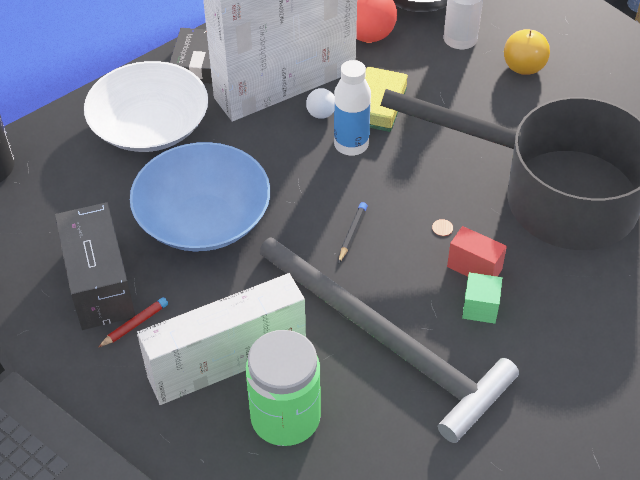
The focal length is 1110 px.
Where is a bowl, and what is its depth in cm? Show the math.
Pixel: (146, 106)
Edges: (84, 106), (206, 106)
Size in pixels = 206 - 84 = 122 px
True size ≈ 15.8 cm
Distance = focal length × true size / size in pixels = 1110 × 15.8 / 122 = 143.8 cm
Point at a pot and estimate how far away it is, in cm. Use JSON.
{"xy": [565, 161], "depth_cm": 142.9}
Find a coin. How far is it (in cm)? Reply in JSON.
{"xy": [442, 227], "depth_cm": 136.3}
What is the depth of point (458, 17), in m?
1.528
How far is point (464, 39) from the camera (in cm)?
155.6
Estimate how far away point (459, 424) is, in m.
1.165
